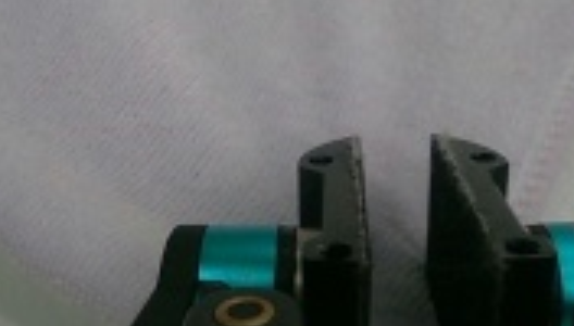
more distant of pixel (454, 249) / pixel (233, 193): pixel (233, 193)
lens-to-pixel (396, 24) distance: 14.7cm
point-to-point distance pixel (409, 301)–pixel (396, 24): 6.8cm
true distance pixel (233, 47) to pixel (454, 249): 7.1cm
